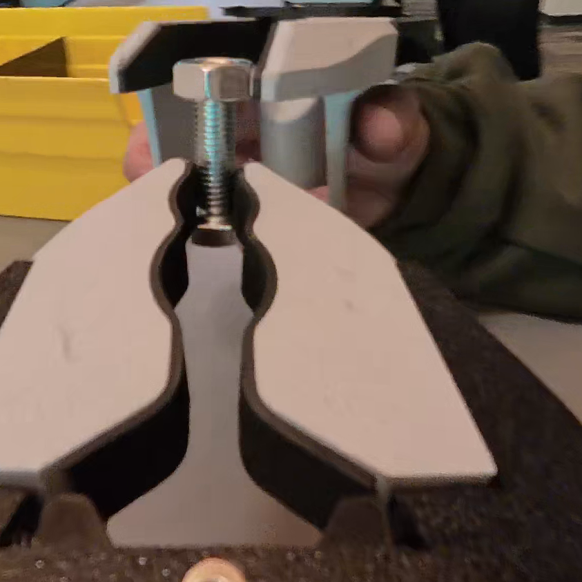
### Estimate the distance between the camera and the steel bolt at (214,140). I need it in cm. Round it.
12 cm

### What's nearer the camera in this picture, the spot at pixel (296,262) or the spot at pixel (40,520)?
The spot at pixel (40,520)

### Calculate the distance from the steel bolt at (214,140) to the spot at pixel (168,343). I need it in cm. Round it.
6 cm

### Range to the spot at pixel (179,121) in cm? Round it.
16 cm

